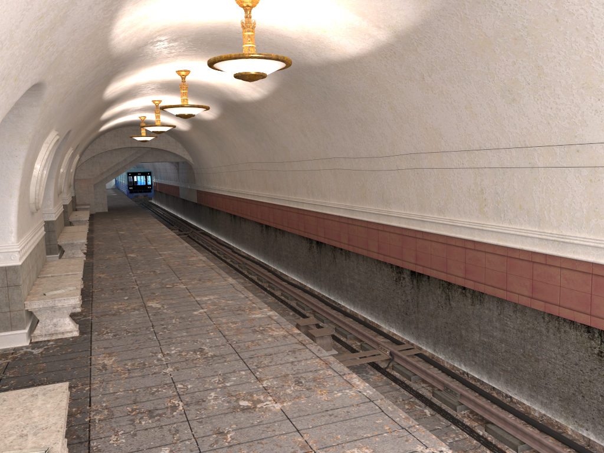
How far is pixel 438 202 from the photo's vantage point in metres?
7.67

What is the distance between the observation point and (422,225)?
26.7 feet

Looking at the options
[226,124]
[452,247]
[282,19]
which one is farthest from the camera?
[226,124]

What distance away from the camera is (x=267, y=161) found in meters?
14.6

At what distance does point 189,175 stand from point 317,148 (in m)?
18.1

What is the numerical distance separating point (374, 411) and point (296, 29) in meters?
5.13

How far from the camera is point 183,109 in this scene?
10.4m

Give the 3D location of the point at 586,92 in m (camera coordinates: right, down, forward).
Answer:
(2.63, -1.24, 4.85)

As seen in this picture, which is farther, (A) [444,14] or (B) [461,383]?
(B) [461,383]

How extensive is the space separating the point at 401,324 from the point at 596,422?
12.6ft

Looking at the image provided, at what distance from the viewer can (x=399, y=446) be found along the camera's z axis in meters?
3.79

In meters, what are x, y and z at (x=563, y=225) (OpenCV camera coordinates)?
(2.82, -0.01, 5.66)

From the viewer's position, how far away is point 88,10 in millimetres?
4149

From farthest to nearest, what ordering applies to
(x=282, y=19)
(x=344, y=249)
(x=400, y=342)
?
(x=344, y=249) → (x=400, y=342) → (x=282, y=19)

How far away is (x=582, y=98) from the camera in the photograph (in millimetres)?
4916

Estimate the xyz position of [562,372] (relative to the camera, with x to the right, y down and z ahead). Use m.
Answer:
(2.96, 1.66, 5.95)

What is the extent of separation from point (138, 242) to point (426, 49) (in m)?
10.9

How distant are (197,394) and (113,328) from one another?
101 inches

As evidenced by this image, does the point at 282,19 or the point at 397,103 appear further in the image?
the point at 397,103

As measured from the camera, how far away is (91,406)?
4.58 m

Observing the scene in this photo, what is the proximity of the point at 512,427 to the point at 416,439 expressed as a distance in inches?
96.2

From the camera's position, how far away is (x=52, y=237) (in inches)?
461
